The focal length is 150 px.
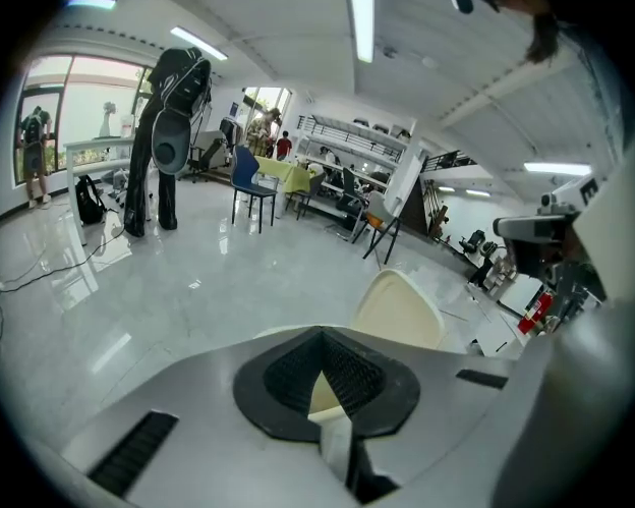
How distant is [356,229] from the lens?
8.068 ft

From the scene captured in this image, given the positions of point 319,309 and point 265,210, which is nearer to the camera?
point 319,309

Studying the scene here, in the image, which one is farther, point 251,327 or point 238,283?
point 238,283

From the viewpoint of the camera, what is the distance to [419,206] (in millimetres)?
5693

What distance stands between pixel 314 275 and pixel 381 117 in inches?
263.00

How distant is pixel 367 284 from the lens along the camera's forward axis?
4.680ft

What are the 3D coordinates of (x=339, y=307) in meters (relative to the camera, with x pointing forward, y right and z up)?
(1.043, 0.154, -0.380)

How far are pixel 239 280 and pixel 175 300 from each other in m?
0.405

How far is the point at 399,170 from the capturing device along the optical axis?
2.559 meters

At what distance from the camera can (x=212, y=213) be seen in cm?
162.4

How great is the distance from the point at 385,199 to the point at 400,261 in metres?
1.330

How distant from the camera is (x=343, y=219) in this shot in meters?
3.124

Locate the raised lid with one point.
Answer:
[402,312]

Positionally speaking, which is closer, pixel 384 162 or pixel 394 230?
pixel 394 230

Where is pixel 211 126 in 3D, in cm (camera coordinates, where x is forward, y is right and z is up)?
(296.4, -287.7, 346.3)

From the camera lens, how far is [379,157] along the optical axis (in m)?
2.386

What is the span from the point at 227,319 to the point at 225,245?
72.4 cm

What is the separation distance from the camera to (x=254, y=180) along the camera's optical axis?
1970 mm
